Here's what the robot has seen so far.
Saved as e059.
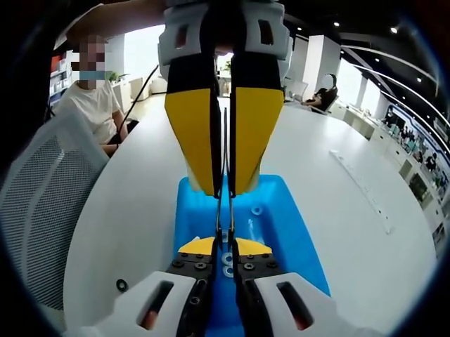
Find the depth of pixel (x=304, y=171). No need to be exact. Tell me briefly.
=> That's 28 cm.
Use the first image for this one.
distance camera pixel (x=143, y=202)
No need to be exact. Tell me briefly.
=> Roughly 19 cm.
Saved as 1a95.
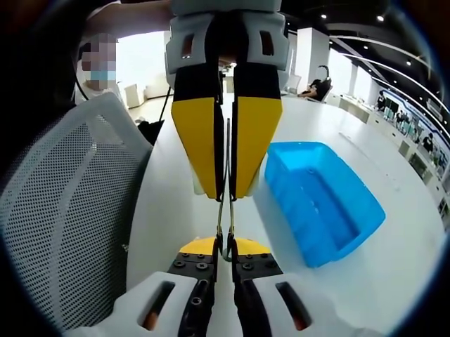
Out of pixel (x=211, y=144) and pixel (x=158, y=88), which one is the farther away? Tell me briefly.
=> Looks like pixel (x=158, y=88).
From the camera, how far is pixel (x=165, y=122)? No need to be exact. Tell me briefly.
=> Close to 39 cm.
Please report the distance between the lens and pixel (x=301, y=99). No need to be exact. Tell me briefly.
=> 75 cm, roughly.
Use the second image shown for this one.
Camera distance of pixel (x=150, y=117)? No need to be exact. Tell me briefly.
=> Its depth is about 241 cm.
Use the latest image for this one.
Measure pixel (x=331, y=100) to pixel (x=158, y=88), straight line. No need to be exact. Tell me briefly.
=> They're about 440 cm apart.
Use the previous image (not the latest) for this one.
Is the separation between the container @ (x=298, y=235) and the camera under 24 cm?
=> yep
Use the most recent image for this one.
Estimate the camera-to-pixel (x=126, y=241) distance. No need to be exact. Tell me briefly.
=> About 16 cm.
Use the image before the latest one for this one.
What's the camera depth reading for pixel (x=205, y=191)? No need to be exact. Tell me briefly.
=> 6 cm or so.
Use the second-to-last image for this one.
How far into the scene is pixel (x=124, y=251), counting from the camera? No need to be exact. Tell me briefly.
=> That's 13 cm.
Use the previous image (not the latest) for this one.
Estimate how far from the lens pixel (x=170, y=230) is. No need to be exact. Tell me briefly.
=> I'd say 16 cm.
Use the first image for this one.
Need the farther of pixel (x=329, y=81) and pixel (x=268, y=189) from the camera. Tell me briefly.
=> That's pixel (x=329, y=81).
